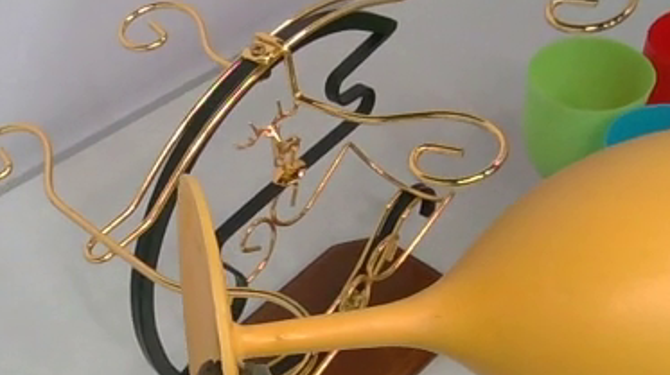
Input: Across, is the green cup bigger than 20cm? Answer in JSON.
Output: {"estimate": false}
Input: How far off is the green cup from whoever took this picture? [centimetres] Answer in JSON.
Output: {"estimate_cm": 51.9}
